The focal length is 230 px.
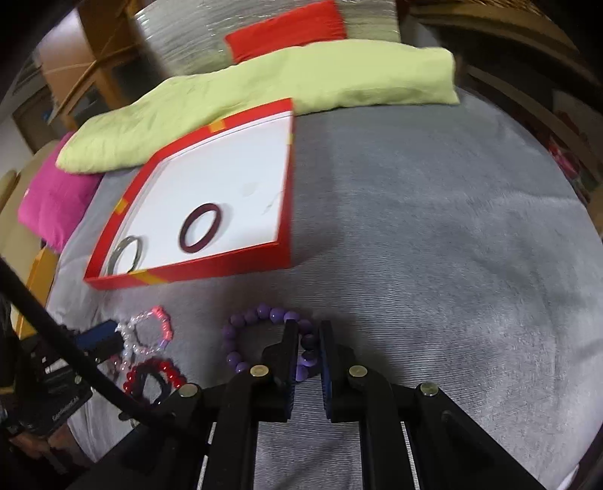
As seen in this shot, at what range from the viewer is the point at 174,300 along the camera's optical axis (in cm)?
16.8

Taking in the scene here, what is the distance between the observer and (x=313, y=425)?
10.5cm

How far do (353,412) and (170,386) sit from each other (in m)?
0.134

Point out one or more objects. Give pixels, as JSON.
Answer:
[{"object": "purple bead bracelet", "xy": [241, 320]}]

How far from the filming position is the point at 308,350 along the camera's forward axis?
119mm

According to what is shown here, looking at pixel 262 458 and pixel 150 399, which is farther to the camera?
pixel 150 399

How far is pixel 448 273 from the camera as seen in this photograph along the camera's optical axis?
0.134 meters

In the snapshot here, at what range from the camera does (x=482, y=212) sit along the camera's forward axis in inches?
5.96

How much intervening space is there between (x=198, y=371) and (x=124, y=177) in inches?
19.12

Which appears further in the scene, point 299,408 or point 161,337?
point 161,337

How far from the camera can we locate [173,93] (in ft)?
1.101

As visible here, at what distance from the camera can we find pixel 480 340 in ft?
0.344

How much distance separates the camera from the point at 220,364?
5.25 inches

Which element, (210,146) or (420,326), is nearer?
(420,326)

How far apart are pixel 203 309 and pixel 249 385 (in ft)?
0.351

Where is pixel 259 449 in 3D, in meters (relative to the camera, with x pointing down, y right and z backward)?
(0.107, -0.027, -0.101)

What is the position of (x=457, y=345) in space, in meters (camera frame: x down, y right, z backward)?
(0.047, 0.089, -0.109)

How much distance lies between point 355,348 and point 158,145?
0.435 m
